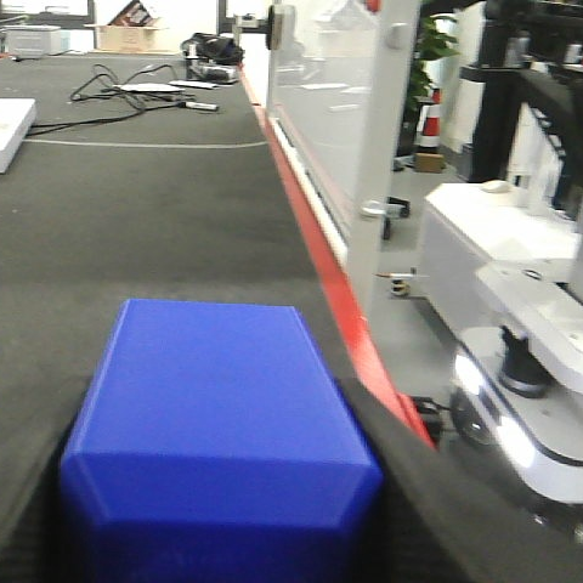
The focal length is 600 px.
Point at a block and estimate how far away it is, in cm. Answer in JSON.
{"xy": [216, 424], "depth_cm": 9.2}
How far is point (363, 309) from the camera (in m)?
0.772
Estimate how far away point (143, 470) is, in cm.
8.6
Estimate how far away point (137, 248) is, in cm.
83.8
